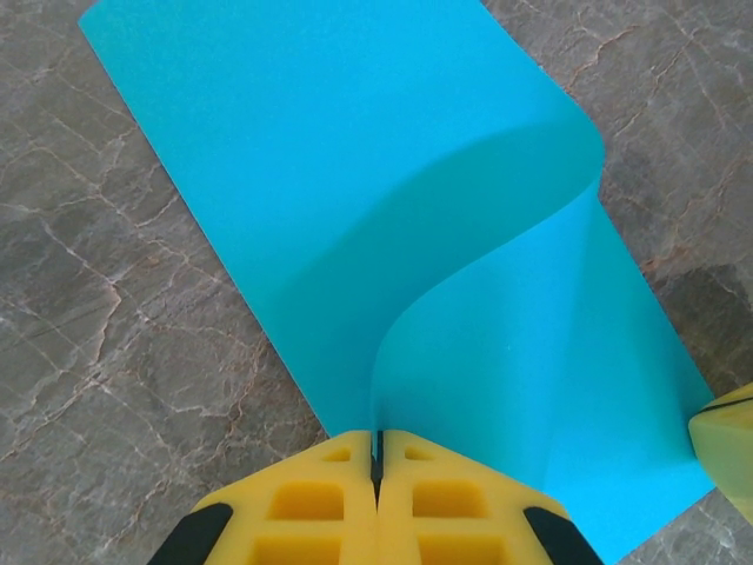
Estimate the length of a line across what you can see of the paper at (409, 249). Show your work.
Physical size: about 10.4 cm
Edges: (270, 335), (597, 134)
Size in the image = sqrt((597 - 270)^2 + (335 - 134)^2) = 384 px
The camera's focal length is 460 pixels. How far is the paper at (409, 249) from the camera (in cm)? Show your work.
Depth = focal length * physical size / size in the image = 460 * 10.4 / 384 = 12.5 cm
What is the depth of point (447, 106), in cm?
12.2
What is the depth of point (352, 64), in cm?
12.0
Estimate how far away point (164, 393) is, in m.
0.111
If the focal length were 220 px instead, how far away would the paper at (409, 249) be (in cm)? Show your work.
Depth = focal length * physical size / size in the image = 220 * 10.4 / 384 = 6.0 cm
